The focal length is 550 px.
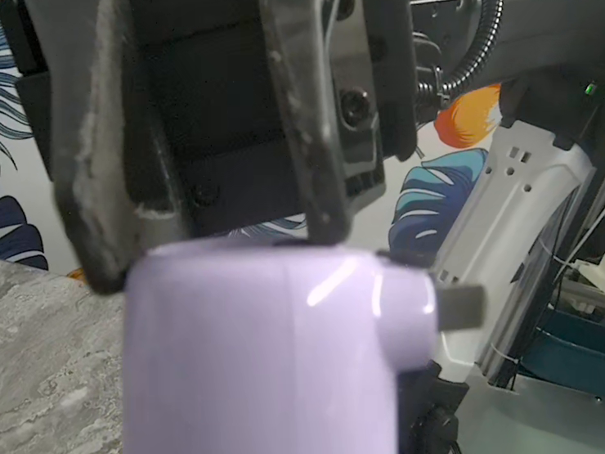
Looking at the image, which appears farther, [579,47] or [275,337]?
[579,47]

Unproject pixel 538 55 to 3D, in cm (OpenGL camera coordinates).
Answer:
(14.3, 9.8, -34.6)

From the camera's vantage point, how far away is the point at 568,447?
697 mm

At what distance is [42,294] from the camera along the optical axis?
0.627m

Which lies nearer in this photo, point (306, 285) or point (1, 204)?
point (306, 285)

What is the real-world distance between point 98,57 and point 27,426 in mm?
447

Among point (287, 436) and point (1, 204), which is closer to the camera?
point (287, 436)

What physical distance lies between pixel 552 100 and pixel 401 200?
328 mm

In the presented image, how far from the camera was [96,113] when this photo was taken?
0.089 meters

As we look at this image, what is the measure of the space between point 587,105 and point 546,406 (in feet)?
1.645

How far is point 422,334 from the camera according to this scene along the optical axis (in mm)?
75

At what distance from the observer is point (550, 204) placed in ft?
1.408

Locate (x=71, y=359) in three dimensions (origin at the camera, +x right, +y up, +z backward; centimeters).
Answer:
(-23.8, -12.7, -54.5)

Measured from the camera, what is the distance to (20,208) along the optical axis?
0.693 m

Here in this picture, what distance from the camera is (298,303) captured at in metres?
0.065

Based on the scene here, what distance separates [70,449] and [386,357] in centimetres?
45.8

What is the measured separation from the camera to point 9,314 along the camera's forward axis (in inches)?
22.57

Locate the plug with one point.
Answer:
(459, 307)
